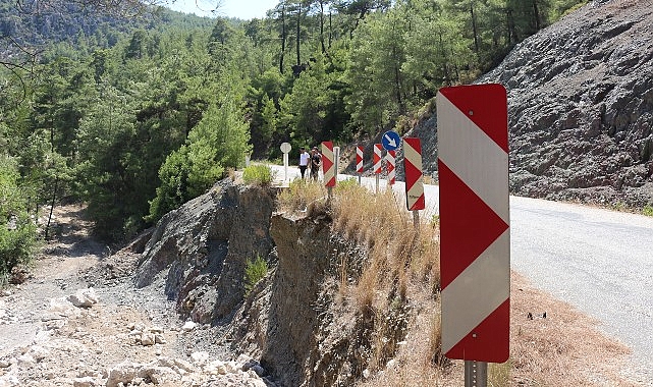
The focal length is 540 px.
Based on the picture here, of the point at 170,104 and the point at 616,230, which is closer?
the point at 616,230

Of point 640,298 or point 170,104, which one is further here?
point 170,104

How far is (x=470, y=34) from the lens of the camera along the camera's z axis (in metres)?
39.7

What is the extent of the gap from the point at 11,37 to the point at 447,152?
474 centimetres

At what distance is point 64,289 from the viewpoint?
2608 cm

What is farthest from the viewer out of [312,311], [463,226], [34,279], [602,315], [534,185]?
[34,279]

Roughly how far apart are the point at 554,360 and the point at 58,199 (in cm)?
4562

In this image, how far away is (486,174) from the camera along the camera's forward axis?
8.06 feet

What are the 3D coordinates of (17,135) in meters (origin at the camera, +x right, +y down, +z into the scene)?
(-21.81, -4.07, 38.09)

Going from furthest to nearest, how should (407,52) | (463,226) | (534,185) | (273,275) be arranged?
1. (407,52)
2. (534,185)
3. (273,275)
4. (463,226)

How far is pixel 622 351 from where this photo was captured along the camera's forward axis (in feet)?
15.9

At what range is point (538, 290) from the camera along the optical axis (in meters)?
6.67

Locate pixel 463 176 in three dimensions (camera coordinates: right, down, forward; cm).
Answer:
(63, -8, 249)

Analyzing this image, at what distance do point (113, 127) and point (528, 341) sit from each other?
36.9 m

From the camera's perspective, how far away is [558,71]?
972 inches

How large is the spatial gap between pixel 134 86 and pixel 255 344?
32675 millimetres

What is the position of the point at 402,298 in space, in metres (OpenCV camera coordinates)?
(0.95, 1.31, 6.72)

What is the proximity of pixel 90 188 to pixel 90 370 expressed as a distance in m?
26.2

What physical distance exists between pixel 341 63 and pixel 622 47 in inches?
1427

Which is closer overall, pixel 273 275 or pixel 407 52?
pixel 273 275

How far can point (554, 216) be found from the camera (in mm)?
13242

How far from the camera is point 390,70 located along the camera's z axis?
40250 millimetres

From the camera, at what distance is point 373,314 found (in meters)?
7.14
